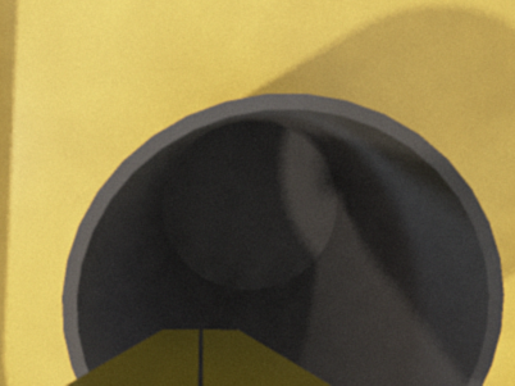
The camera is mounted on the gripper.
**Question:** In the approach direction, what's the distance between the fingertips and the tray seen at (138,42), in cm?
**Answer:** Around 8.6 cm.

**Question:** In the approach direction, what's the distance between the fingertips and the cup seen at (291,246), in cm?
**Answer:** Around 8.1 cm.

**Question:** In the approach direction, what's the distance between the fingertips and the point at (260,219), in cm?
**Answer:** Around 8.1 cm.

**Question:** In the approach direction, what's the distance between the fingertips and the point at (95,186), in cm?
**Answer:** Around 8.5 cm.

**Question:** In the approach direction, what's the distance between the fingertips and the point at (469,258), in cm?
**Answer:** Around 1.0 cm.

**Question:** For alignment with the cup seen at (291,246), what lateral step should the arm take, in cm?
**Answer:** 2.9 cm right.

